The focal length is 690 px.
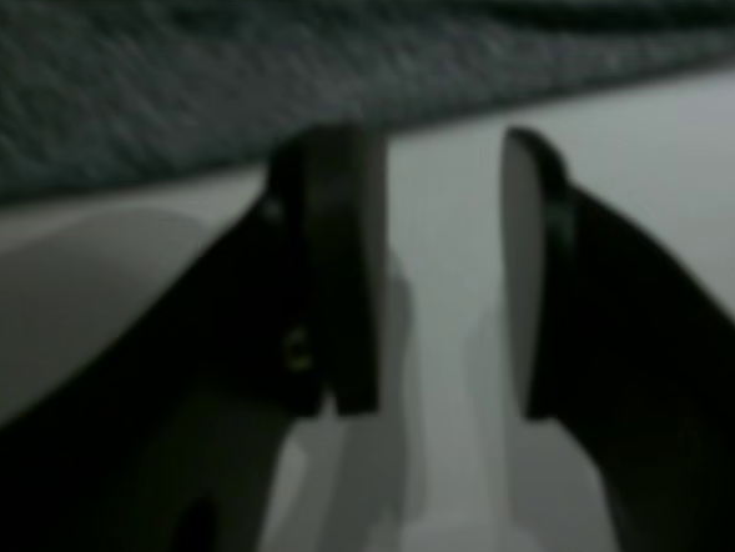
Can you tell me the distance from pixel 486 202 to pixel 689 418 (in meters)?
0.09

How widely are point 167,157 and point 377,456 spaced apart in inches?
3.02

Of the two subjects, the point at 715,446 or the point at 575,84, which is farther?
the point at 575,84

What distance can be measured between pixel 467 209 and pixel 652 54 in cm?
5.0

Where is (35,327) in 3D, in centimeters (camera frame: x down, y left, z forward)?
(1.0, 6.9, 15.4)

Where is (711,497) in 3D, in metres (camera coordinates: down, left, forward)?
(0.020, -0.031, 0.059)

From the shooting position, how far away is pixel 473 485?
14.7cm

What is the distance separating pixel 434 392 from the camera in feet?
0.48

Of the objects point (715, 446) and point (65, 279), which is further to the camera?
point (65, 279)

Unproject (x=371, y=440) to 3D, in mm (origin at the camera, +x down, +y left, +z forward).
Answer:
(35, -1, 149)

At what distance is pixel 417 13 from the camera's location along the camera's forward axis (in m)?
0.14

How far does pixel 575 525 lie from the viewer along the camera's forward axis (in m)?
0.15

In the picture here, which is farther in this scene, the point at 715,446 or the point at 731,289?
the point at 731,289

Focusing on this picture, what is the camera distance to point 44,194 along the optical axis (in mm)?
151

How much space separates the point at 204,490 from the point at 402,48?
0.322 ft

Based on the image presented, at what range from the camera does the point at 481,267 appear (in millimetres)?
142

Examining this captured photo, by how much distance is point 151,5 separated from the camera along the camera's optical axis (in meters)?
0.14

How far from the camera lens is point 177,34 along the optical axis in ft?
0.47

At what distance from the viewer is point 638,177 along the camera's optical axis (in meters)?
0.14
